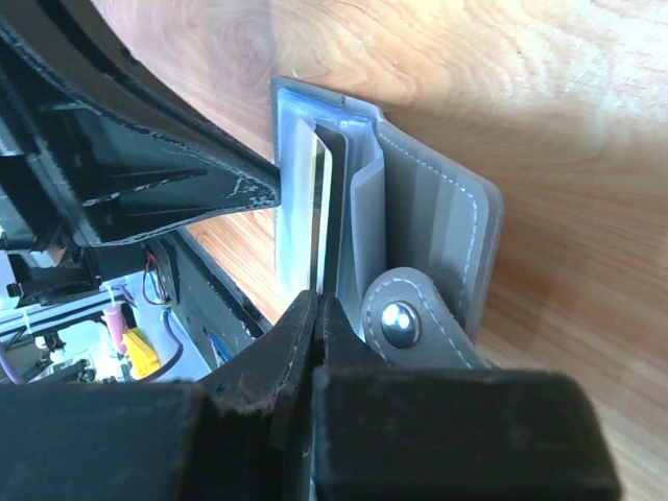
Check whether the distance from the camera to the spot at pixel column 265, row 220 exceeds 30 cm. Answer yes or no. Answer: No
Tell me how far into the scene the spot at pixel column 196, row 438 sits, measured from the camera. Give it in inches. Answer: Approximately 1.5 in
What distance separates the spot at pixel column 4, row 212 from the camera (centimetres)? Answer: Approximately 16.2 cm
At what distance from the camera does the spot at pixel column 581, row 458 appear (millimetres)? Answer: Approximately 30 mm
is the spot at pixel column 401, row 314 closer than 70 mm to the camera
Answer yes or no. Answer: No
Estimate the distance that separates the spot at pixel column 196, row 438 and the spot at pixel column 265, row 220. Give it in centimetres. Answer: Approximately 22.4 cm
